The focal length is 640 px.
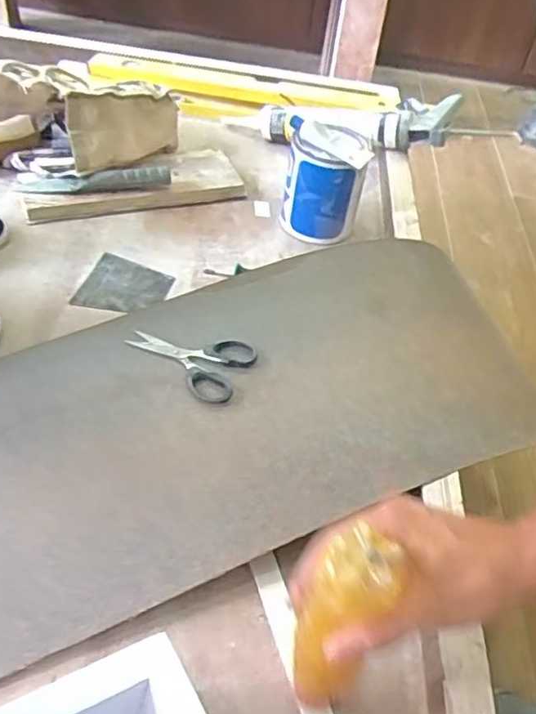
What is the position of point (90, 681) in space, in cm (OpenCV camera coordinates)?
(-9.7, 17.8, 34.8)

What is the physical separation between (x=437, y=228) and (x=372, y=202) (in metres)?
0.651

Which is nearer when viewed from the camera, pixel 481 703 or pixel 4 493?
pixel 481 703

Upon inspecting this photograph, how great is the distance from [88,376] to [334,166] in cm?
38.4

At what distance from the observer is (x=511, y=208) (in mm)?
1589

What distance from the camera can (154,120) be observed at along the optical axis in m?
0.831

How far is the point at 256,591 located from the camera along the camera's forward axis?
504mm

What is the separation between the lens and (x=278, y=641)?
476 millimetres

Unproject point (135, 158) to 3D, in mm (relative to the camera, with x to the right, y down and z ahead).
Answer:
(-173, -259, 839)

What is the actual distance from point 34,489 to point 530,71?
2.187 m

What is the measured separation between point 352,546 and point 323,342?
0.311 m

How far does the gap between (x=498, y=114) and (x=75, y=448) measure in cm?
186.4

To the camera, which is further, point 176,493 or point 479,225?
point 479,225

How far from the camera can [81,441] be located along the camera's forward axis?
54.6 cm

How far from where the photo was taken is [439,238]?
1.504m

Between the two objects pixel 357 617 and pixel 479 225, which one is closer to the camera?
pixel 357 617

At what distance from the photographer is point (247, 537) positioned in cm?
50.2

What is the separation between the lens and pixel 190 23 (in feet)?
5.580

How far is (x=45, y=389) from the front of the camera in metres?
0.571

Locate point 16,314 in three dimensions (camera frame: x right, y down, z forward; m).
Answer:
(-0.259, -0.044, 0.663)

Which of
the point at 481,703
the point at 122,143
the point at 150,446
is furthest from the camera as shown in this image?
the point at 122,143

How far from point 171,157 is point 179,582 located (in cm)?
59.2

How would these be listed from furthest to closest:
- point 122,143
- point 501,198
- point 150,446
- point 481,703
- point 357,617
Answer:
point 501,198, point 122,143, point 150,446, point 481,703, point 357,617
